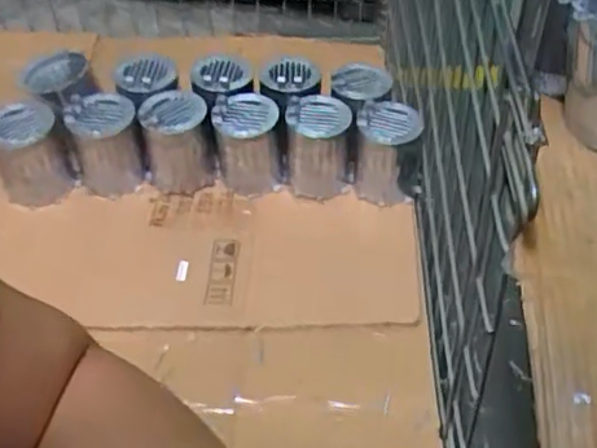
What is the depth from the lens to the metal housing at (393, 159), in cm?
107.1
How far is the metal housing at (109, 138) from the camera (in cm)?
103.5
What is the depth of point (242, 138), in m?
1.022
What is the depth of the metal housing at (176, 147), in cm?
105.0
